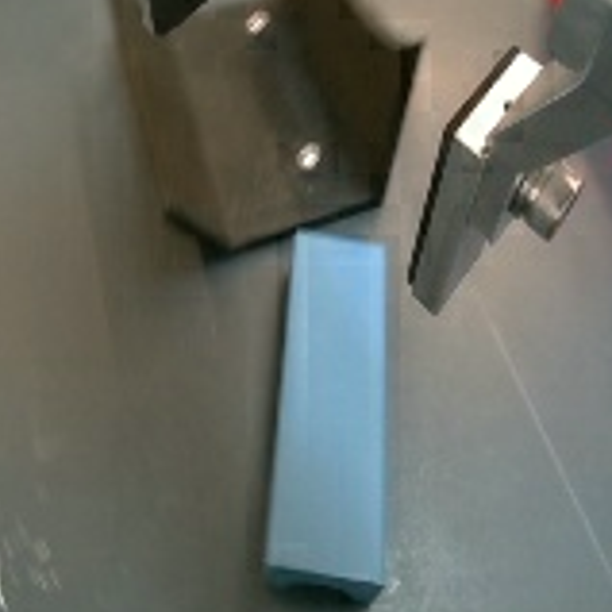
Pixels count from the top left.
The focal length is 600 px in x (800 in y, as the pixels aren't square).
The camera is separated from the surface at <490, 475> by twenty-four centimetres.
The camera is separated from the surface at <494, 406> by twenty-five centimetres.
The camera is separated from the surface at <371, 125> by twenty-seven centimetres.
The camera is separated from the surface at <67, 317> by twenty-five centimetres.
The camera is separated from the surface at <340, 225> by twenty-eight centimetres.
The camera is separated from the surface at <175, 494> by twenty-two centimetres.
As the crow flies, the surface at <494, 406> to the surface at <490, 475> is two centimetres.
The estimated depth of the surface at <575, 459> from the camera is twenty-five centimetres.
